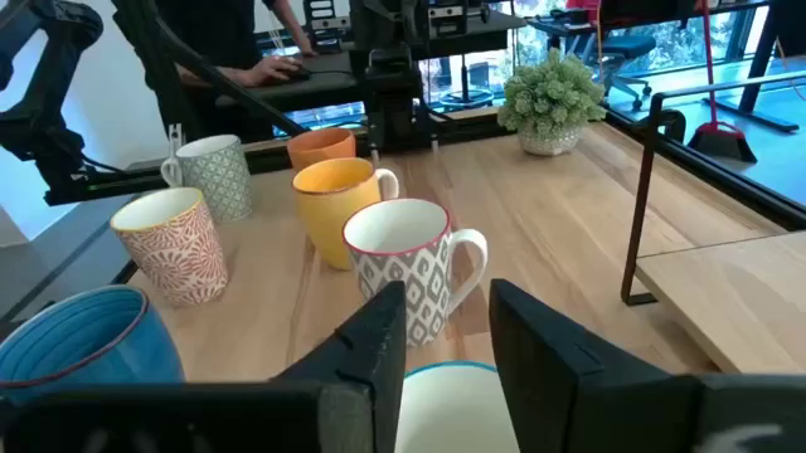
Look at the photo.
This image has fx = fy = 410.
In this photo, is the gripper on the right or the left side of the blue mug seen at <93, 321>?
right

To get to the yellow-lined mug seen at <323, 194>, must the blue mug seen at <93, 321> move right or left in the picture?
right

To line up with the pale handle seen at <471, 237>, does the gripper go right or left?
right

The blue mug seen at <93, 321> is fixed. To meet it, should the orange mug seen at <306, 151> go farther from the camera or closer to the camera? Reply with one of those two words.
closer

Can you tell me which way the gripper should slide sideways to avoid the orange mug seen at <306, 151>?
right

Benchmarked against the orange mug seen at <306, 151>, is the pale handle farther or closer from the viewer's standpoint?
closer

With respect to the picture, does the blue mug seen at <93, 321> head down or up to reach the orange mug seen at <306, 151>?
up

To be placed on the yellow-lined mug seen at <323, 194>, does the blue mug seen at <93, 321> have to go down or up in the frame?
up

